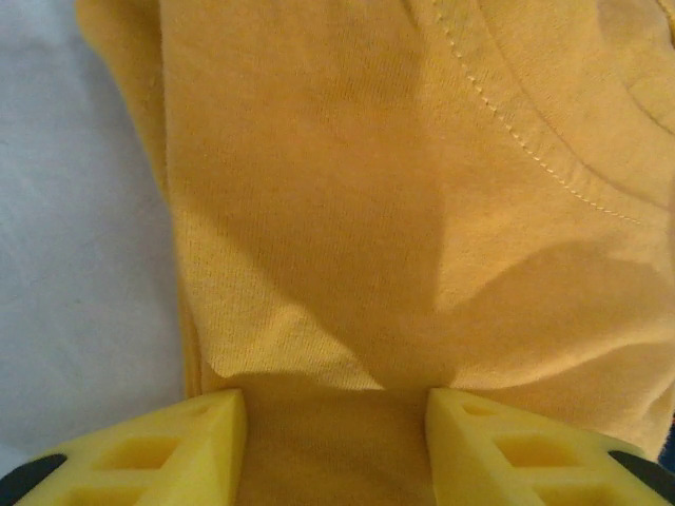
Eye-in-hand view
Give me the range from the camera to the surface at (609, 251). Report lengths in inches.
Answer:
roughly 4.6 in
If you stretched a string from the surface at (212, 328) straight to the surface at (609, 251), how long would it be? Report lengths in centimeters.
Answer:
roughly 11.0 cm
